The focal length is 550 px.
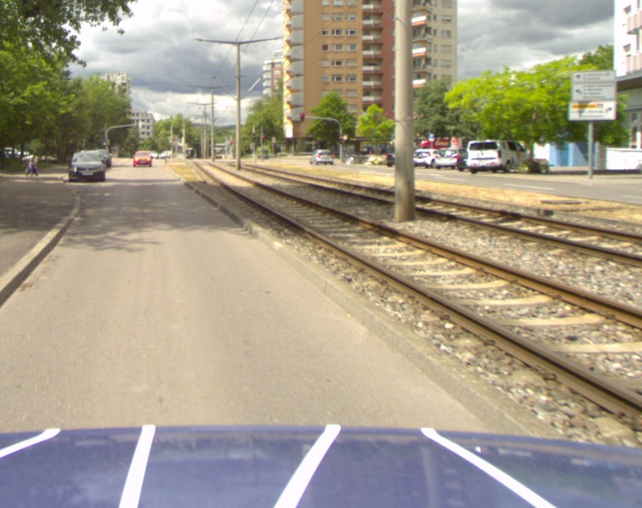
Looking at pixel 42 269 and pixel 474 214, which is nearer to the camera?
pixel 42 269

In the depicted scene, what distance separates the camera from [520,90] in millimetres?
31521

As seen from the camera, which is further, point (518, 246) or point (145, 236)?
point (518, 246)

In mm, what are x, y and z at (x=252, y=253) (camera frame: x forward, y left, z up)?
(8683, 1130, -16)

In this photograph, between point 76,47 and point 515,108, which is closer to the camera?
point 76,47

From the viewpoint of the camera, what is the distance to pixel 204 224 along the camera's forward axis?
11.7 m

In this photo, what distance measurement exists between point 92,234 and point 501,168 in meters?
28.9

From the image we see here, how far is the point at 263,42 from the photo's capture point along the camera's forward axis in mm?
39335

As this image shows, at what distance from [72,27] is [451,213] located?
14.7 meters

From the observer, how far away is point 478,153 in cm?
3541

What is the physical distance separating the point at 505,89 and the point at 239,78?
55.2 ft

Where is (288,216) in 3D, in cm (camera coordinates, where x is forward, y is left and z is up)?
(1502, 99, 98)

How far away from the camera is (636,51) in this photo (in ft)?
147

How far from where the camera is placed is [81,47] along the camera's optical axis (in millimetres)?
19591

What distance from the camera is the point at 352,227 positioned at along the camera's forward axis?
41.2 feet

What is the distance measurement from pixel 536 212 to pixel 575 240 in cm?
320

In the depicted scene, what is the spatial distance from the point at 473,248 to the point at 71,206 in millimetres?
9644

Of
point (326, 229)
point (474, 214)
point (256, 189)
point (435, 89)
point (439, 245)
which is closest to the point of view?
point (439, 245)

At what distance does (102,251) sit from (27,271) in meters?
2.03

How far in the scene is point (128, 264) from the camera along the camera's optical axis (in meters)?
7.57

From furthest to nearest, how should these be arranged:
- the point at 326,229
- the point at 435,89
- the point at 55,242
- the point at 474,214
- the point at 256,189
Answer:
the point at 435,89 → the point at 256,189 → the point at 474,214 → the point at 326,229 → the point at 55,242

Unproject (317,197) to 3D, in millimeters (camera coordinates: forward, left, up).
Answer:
(19881, 326, 1960)

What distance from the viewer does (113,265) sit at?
24.4ft
